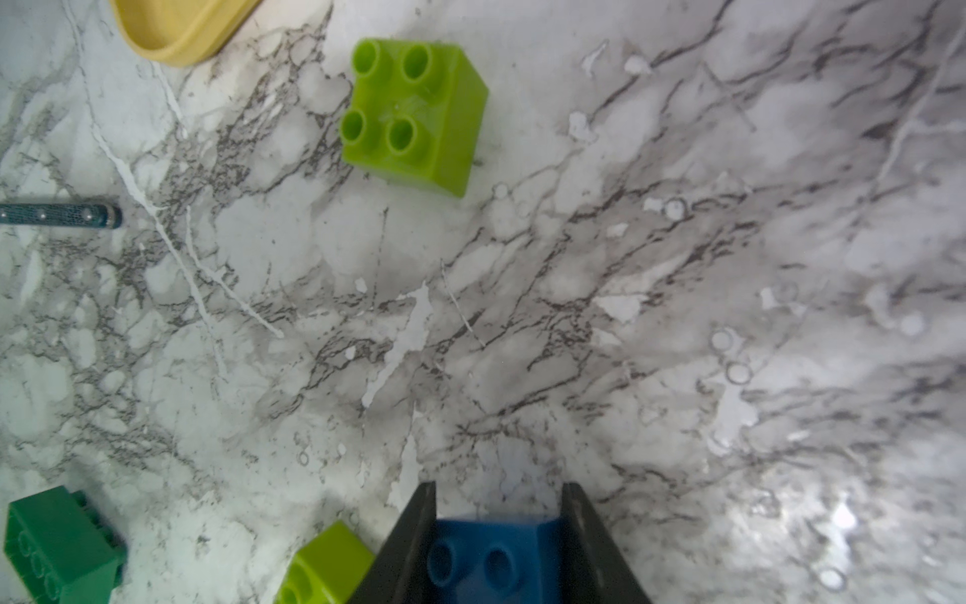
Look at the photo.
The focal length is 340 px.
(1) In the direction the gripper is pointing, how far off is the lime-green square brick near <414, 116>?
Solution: 0.035 metres
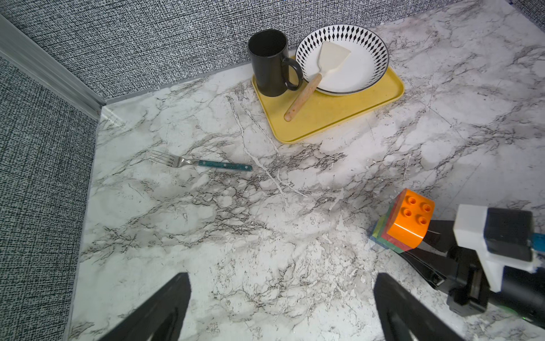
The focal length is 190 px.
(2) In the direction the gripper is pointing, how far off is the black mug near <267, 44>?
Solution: 0.417 metres
